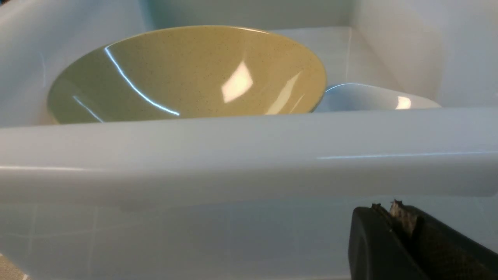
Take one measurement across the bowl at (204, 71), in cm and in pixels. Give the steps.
Actual size ~ 22.3 cm
Edge pixels: (57, 78), (323, 66)
Apparent size = sqrt((323 - 57)**2 + (78 - 66)**2) = 266 px
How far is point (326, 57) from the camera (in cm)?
51.2
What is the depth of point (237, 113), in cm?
36.5
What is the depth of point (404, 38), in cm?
43.7
